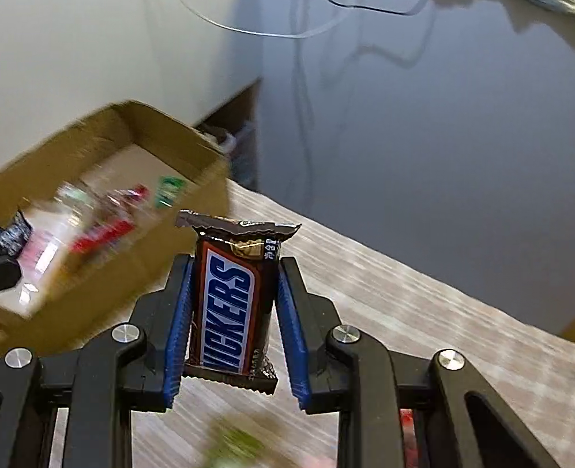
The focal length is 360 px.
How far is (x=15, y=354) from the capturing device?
0.198 feet

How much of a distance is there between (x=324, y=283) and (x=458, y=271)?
655 millimetres

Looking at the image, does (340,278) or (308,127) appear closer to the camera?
(340,278)

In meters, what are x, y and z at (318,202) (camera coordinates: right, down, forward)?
(0.080, -0.079, 0.911)

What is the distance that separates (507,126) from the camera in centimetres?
51.2

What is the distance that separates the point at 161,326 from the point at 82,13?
42.4cm

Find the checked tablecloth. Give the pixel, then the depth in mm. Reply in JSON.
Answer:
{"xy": [488, 366], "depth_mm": 228}

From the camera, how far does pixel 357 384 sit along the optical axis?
0.229 feet

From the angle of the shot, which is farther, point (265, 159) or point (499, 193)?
point (265, 159)

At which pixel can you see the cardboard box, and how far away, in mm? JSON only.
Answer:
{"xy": [165, 147], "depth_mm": 335}

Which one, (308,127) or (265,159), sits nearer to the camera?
(308,127)

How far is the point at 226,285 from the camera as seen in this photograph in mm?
108

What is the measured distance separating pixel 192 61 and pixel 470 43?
468mm

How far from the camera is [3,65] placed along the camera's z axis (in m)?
0.262

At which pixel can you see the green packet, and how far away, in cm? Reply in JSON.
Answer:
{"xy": [226, 461], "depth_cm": 18.8}

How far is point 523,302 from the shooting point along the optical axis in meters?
0.736

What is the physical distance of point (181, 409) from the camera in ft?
0.689

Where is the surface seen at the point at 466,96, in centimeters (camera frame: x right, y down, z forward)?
(31.8, -21.7, 52.3)

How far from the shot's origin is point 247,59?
0.657m

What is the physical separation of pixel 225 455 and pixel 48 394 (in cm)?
16.6
